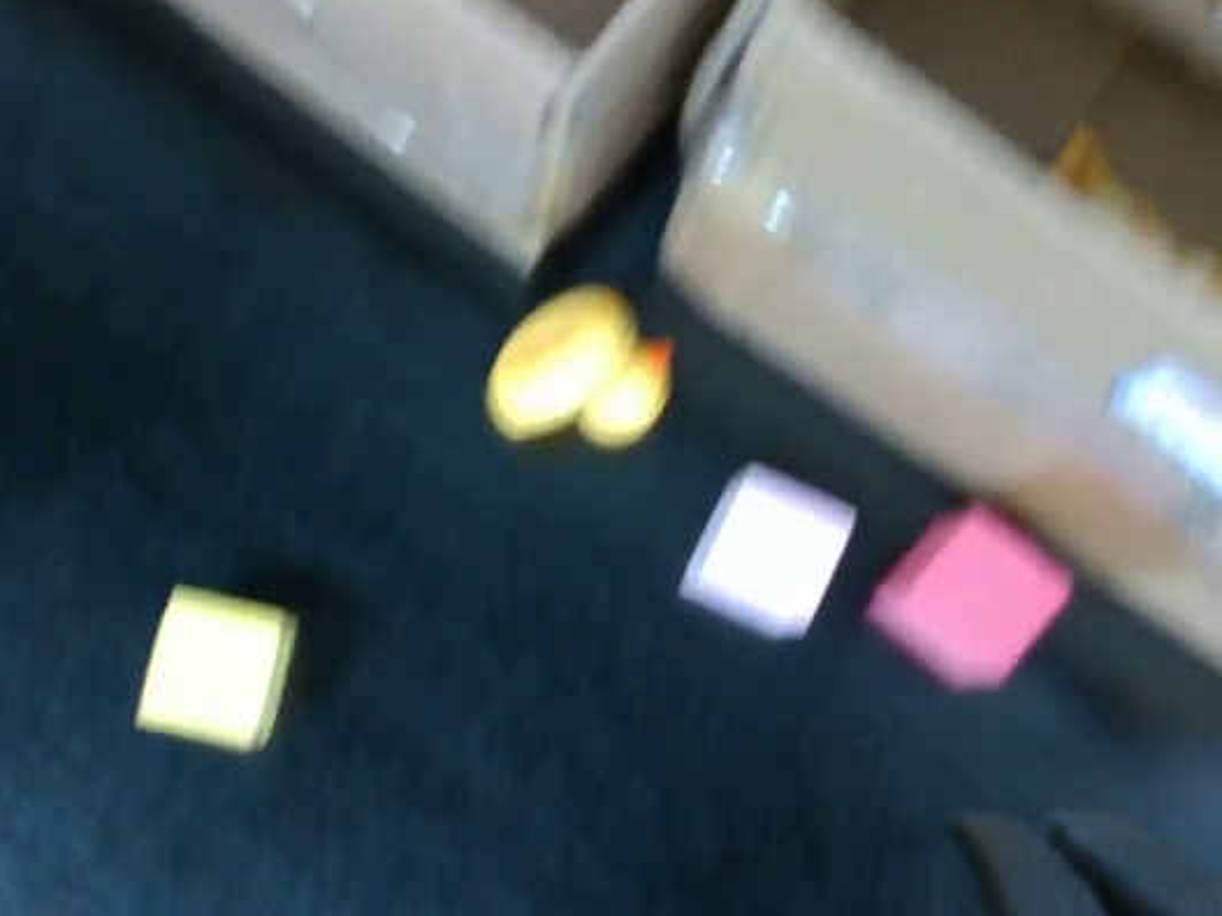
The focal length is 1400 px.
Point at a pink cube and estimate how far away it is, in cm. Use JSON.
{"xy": [977, 592], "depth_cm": 42.6}
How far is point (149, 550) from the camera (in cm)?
45.0
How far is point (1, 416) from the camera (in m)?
0.45
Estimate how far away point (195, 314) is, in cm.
45.9
